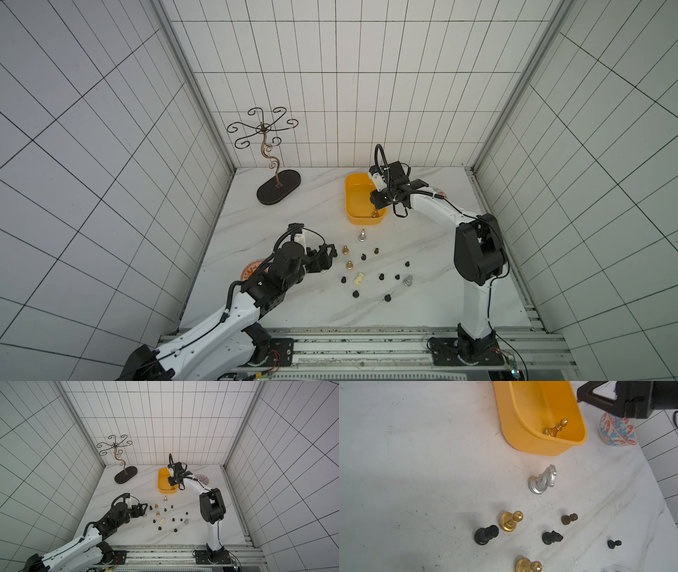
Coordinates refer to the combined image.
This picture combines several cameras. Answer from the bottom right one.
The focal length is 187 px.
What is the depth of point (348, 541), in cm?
16.9
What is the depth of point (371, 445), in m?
0.208
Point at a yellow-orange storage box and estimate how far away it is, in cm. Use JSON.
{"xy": [528, 443], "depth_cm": 29.9}
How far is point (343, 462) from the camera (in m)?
0.189
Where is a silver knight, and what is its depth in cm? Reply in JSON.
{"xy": [542, 479], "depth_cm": 29.3}
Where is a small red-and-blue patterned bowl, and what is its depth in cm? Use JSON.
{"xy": [616, 432], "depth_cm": 45.5}
